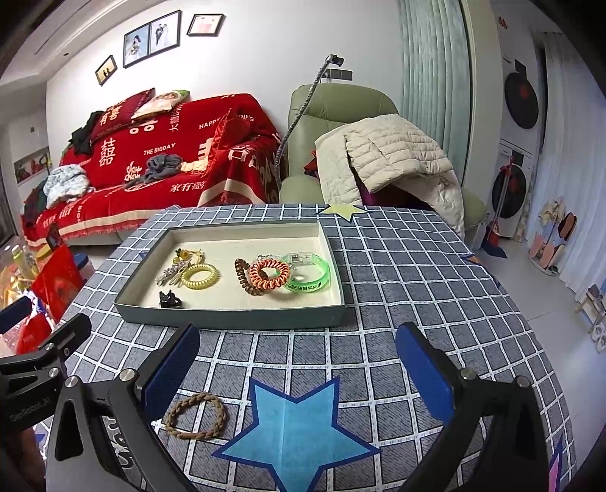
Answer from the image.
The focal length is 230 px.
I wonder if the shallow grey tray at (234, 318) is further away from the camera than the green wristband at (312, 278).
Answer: Nope
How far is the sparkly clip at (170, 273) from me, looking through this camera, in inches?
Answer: 12.5 in
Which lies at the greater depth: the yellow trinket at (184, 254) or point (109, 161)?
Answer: Point (109, 161)
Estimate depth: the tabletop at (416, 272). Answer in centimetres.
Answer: 33.2 cm
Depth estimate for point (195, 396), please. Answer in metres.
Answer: 0.176 m
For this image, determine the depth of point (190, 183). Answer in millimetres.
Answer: 1070 mm
